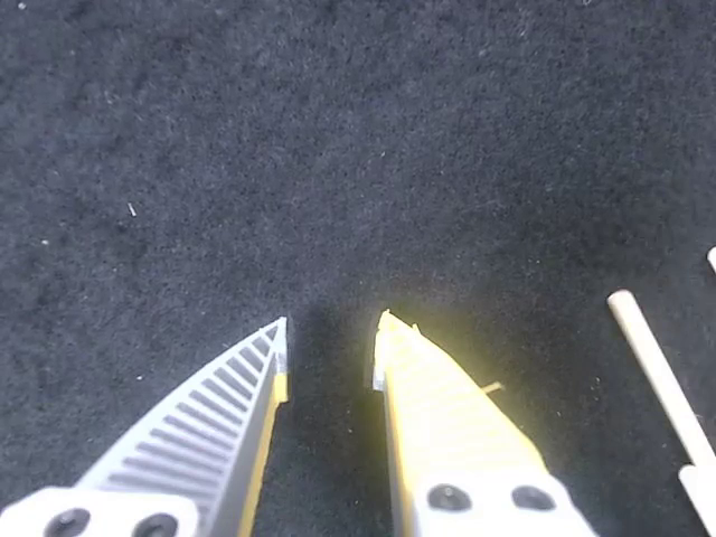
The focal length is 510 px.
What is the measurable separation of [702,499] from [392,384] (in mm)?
111

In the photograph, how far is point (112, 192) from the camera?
127 mm

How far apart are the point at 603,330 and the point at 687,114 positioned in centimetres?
6.5

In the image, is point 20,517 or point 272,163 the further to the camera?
point 272,163

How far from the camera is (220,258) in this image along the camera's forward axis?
13.1 centimetres

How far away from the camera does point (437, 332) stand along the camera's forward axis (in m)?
0.14

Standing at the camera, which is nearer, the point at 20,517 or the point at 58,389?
the point at 20,517

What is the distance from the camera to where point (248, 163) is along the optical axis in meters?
0.13

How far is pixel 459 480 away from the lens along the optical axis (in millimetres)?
76

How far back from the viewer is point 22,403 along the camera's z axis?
127 mm

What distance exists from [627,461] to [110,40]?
0.581 ft

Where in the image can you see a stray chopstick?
(655, 358)

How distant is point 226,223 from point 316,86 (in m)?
0.04

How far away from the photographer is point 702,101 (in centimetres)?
14.3

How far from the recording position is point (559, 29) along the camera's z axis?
0.14m

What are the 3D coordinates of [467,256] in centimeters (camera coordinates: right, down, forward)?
(3.3, -0.1, 13.8)

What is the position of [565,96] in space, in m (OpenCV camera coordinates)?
(0.060, -0.045, 0.139)

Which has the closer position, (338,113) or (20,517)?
(20,517)
